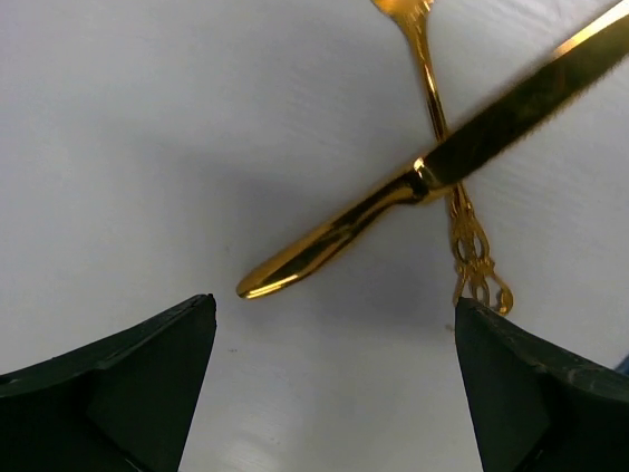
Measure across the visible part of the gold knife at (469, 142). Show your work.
Actual size ~ 1.7 cm
Edges: (459, 128), (484, 163)
Size in the image = sqrt((484 - 459)**2 + (163 - 128)**2) = 43 px
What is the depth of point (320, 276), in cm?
21.2
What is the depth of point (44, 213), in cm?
22.6
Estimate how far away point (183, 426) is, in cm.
12.3
